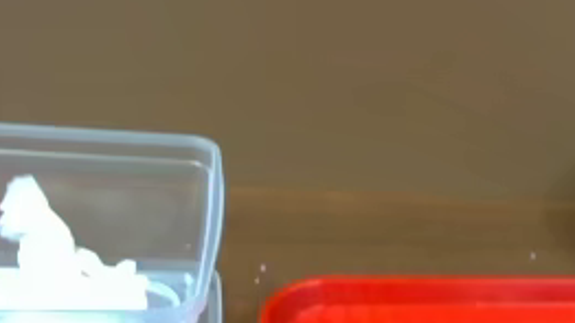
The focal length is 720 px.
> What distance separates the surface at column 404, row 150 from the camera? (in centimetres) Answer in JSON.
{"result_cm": 63.1}
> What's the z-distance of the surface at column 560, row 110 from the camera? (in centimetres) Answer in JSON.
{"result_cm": 61.9}
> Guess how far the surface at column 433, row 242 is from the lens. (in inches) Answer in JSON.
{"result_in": 22.4}
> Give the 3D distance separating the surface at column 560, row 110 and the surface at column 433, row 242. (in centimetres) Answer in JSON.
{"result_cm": 17.8}
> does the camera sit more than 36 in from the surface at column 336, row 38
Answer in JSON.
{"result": false}
